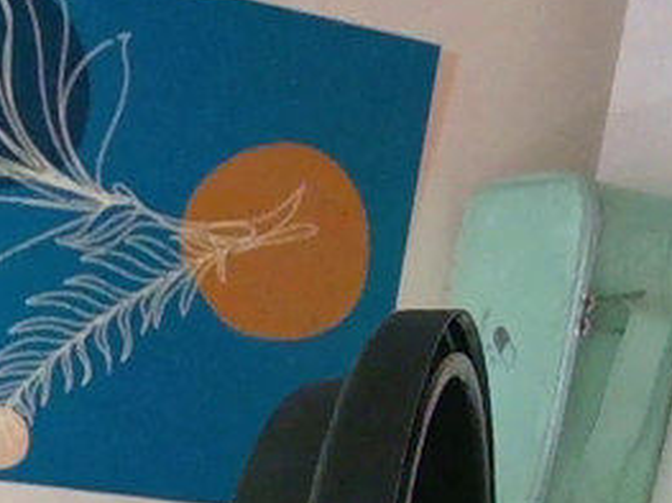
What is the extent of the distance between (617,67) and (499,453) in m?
0.339

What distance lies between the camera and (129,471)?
2.619 feet

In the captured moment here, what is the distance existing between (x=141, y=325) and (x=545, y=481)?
1.122 feet

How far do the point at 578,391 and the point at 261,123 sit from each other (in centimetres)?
34.3

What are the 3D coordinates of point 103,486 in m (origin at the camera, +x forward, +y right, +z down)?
(0.793, -0.188, 0.190)

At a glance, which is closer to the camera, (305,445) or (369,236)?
(305,445)

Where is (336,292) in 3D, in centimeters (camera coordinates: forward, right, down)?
(84.6, 0.0, 3.5)

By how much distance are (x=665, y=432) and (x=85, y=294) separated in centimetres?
44.6

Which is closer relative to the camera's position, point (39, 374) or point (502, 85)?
point (39, 374)

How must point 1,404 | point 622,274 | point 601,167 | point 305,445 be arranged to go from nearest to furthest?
point 305,445 → point 622,274 → point 1,404 → point 601,167

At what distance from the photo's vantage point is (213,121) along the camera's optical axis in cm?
81.9

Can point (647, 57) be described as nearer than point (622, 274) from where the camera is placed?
No

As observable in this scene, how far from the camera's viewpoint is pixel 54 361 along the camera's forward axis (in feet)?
2.573

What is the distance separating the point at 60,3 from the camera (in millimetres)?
788

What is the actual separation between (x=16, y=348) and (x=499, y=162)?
434mm

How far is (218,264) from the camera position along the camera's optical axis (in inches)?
32.27

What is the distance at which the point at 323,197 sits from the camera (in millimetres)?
843

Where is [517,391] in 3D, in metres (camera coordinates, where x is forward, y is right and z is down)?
(0.703, 0.127, 0.099)

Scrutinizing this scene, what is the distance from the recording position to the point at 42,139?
0.784 meters

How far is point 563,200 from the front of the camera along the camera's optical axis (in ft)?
2.233

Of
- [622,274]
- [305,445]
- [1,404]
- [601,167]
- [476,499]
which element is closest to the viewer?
[305,445]

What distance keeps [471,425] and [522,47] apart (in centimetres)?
77.4

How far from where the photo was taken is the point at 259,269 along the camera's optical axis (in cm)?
82.9
